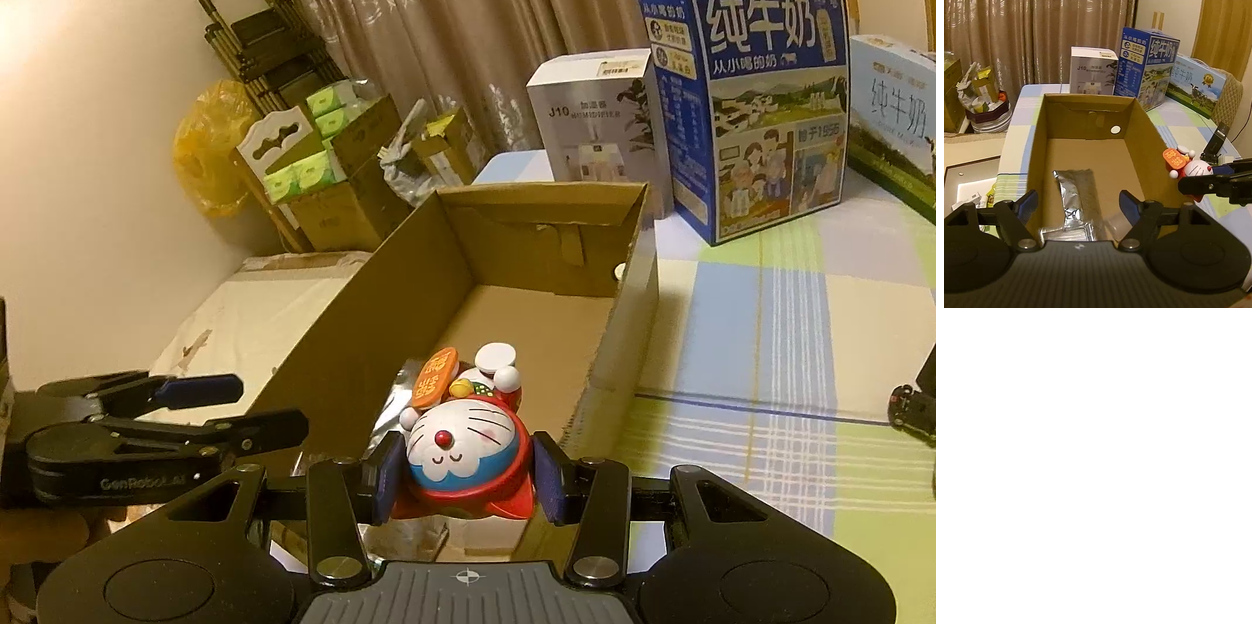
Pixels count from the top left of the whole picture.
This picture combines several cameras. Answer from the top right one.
Tell me if the white humidifier carton at pixel (1094, 71) is nearer to the camera than 60 cm.
Yep.
Estimate the true distance between the figurine at pixel (1193, 168) and the bin at pixel (987, 114).
105.8 cm.
Quick check: how far is the white humidifier carton at pixel (1094, 71) from the blue milk carton at pixel (1148, 69)?
15.8 cm.
Which has more distance from the camera: the blue milk carton at pixel (1148, 69) or the flat milk case at pixel (1198, 83)?
The flat milk case.
